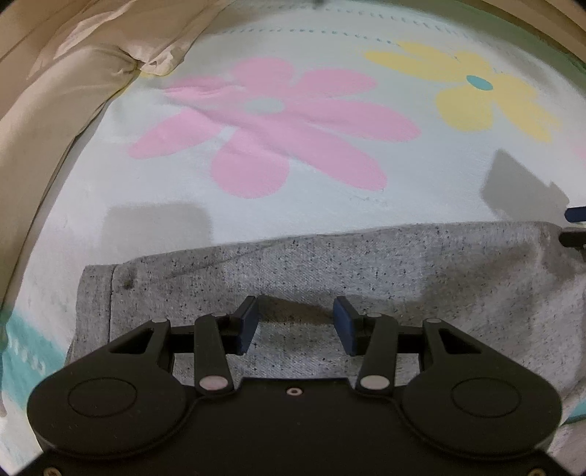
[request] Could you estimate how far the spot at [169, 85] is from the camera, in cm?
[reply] 30.5 centimetres
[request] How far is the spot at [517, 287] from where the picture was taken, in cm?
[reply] 15.3 centimetres
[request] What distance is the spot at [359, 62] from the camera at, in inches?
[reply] 11.9 inches
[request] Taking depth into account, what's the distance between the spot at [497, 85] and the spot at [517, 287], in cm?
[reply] 35.2 centimetres
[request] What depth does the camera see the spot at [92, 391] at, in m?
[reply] 0.048 metres
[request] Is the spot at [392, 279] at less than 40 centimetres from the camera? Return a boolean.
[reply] True
